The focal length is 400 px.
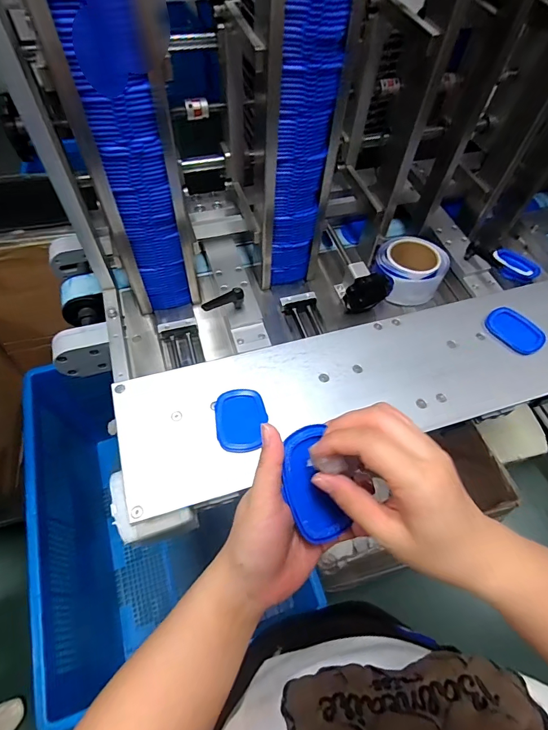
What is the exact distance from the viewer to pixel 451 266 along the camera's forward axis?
26.33 inches

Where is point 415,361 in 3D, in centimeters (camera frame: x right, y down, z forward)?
(20.0, -0.4, 55.9)

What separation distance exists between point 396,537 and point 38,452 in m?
0.983

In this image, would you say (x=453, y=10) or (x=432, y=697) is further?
(x=453, y=10)

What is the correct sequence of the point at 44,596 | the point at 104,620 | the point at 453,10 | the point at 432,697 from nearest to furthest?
the point at 432,697 → the point at 453,10 → the point at 44,596 → the point at 104,620

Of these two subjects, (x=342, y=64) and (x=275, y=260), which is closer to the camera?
(x=342, y=64)

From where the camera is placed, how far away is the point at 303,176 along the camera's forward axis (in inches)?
20.05

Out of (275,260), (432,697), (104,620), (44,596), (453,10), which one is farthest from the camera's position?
(104,620)

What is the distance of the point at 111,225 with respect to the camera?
1.592 ft

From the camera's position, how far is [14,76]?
37.2cm

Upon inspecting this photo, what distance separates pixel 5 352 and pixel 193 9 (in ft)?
3.093

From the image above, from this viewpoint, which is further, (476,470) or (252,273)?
(476,470)

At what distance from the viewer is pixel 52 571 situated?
2.833 feet

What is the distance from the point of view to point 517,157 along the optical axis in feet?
1.966

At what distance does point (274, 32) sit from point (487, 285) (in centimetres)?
48.3

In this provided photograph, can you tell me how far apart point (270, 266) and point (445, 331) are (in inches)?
11.15

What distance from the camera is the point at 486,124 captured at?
719 mm

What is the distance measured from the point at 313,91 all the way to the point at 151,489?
473 mm

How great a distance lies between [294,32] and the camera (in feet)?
1.228

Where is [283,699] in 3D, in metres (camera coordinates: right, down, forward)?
(0.006, 0.196, 0.231)

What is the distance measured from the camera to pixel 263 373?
1.755ft

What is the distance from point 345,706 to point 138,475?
315 mm

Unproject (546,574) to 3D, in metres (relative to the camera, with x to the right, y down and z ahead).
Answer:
(0.191, 0.147, 0.278)
